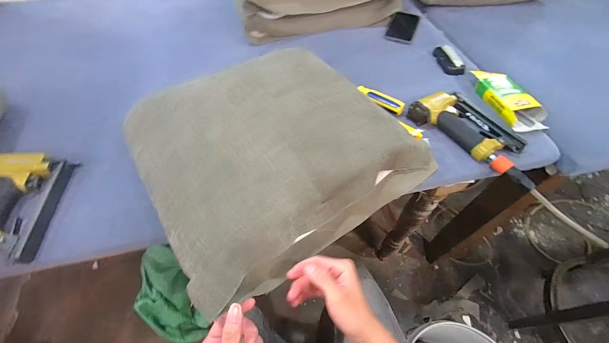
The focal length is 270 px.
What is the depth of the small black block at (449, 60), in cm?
71.9
